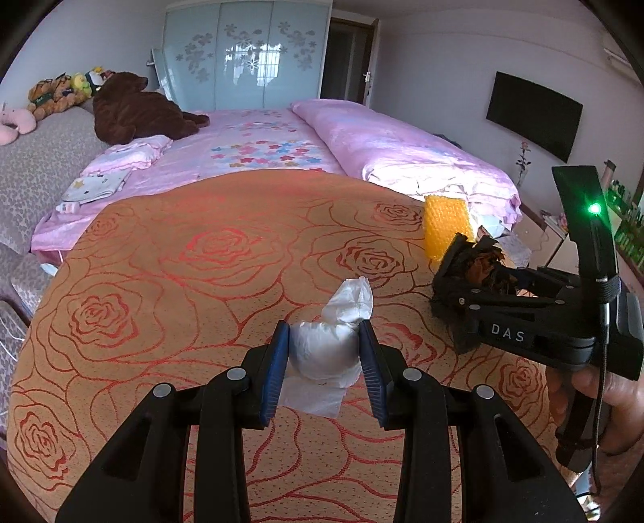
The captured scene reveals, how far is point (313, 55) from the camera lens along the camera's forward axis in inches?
96.15

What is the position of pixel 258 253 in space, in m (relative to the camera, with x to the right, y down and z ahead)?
(-0.059, -0.013, 0.226)

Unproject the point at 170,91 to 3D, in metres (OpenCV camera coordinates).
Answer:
(-2.014, -2.359, 2.211)

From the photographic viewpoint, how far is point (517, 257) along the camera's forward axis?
35.11 inches

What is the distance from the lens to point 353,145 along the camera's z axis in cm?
71.3

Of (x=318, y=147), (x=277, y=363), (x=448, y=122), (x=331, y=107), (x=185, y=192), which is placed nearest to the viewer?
(x=277, y=363)

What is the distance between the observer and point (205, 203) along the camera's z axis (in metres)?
0.283

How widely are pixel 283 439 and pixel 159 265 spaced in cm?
18.1

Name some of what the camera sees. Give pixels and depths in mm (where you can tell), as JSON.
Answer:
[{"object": "TV", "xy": [531, 113]}, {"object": "orange rose-patterned bedspread", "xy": [181, 281], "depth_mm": 187}, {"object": "crumpled white tissue wad", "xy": [328, 350], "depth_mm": 106}]

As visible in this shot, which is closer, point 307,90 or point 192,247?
point 192,247

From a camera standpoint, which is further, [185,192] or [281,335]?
[185,192]

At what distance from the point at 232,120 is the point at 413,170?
4.424 ft

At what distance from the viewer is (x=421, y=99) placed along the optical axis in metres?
2.423

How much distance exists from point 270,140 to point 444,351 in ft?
3.569

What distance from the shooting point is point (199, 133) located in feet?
3.595

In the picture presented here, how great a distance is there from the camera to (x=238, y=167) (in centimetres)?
73.1

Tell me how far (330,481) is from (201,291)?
0.540 ft

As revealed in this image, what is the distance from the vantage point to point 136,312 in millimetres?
155
